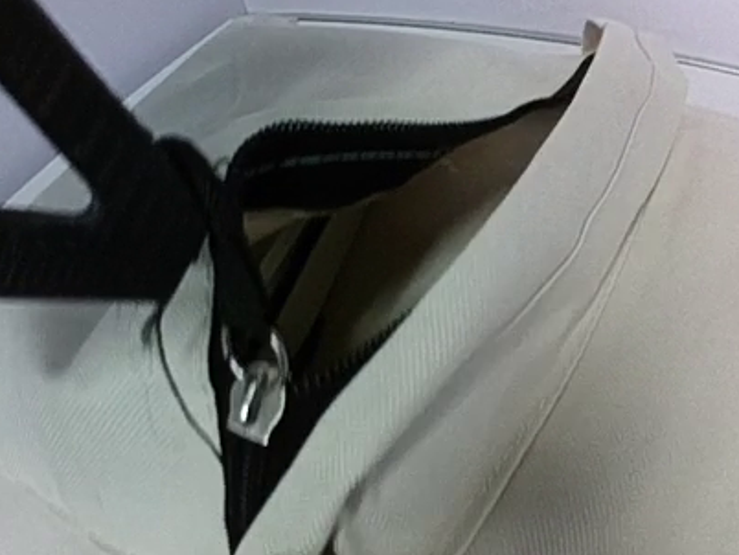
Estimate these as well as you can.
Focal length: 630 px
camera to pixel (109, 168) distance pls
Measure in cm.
7.3 centimeters
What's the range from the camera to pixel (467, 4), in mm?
576 millimeters
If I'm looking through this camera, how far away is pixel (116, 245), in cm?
7.7 centimeters
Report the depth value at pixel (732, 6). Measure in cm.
44.0 centimeters
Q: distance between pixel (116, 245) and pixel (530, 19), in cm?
56.6 centimeters
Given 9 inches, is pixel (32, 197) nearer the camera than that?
no
